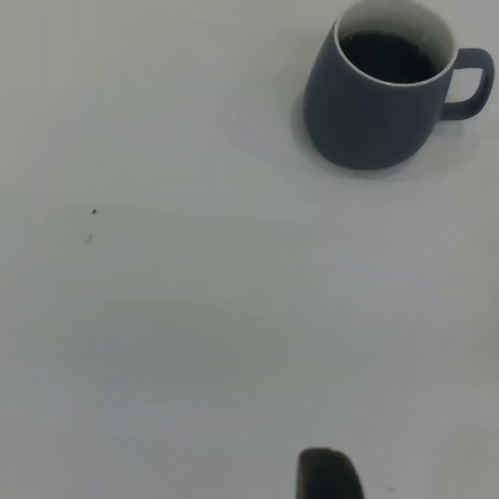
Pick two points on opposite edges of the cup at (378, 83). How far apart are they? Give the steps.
Physical span ~ 9.5 cm
Edges: (325, 43), (434, 126)
Span in the image = sqrt((434 - 325)**2 + (126 - 43)**2) = 137 px
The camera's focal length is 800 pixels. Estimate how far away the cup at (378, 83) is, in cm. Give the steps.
Distance = focal length * physical span / span in the image = 800 * 9.5 / 137 = 55.5 cm
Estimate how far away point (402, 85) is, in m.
0.491
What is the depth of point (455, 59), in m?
0.502
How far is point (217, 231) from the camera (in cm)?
53.5
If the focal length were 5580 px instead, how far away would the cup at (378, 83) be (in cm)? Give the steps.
Distance = focal length * physical span / span in the image = 5580 * 9.5 / 137 = 386.9 cm
